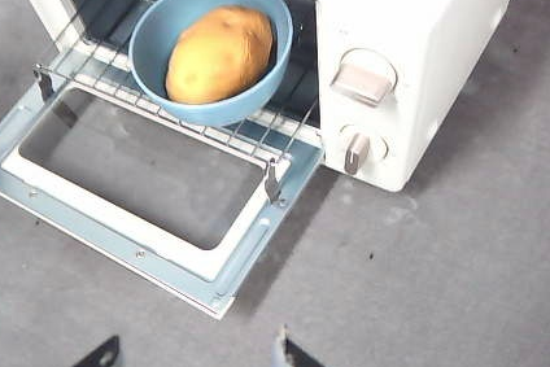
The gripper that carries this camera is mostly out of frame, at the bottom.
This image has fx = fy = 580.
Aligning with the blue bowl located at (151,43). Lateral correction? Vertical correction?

I'd say 35 mm left and 49 mm up.

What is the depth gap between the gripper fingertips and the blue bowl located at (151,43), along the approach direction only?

356 mm forward.

